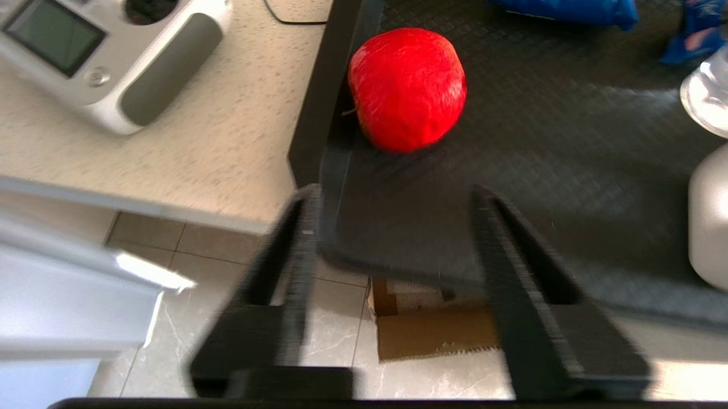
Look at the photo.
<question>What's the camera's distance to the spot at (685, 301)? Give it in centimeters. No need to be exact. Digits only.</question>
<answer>23</answer>
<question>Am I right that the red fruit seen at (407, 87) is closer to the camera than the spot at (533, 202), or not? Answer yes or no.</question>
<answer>Yes</answer>
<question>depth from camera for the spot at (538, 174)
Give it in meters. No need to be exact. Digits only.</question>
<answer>0.27</answer>
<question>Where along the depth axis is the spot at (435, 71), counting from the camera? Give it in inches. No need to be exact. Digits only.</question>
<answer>9</answer>
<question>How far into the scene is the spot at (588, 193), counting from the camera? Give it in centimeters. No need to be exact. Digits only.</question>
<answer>26</answer>
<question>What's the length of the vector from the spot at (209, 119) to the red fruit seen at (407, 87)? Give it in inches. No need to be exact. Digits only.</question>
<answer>7</answer>
